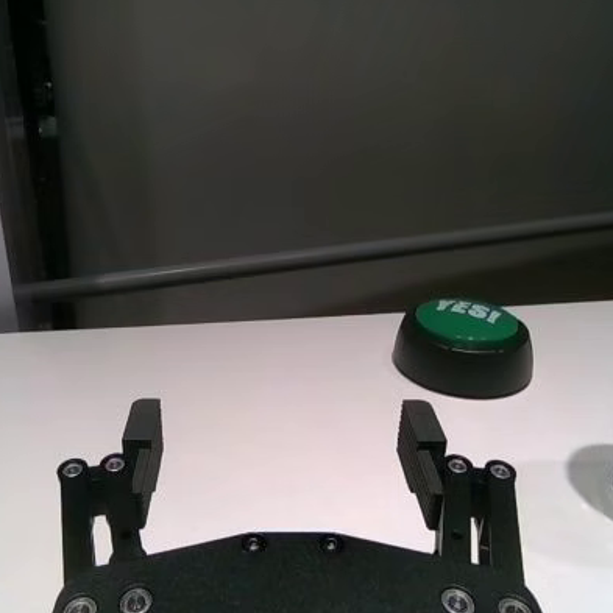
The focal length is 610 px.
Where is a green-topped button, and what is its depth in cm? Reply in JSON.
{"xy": [460, 347], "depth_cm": 35.9}
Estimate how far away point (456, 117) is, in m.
0.898
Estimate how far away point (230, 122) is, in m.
0.824
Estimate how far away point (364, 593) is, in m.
0.096
